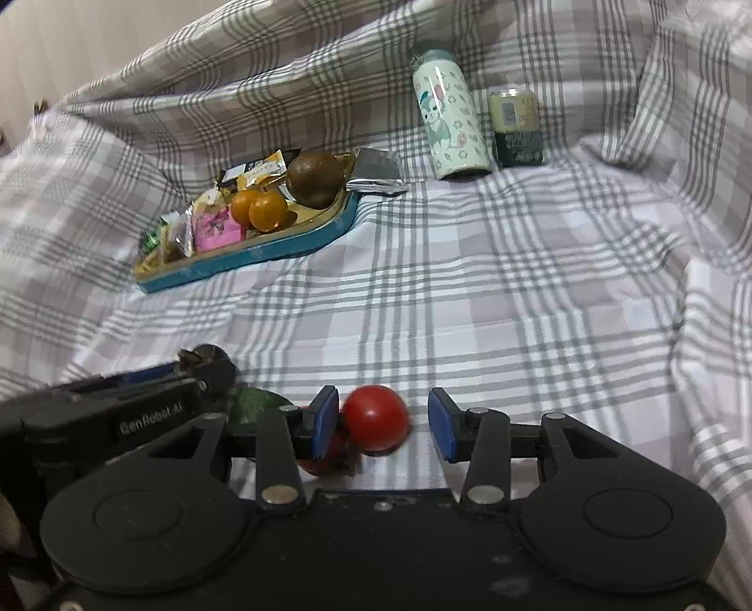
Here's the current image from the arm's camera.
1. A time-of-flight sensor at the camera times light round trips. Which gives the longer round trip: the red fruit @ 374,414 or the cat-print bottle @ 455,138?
The cat-print bottle.
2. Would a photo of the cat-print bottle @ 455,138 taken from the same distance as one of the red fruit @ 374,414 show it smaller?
No.
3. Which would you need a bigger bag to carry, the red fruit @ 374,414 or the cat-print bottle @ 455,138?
The cat-print bottle.
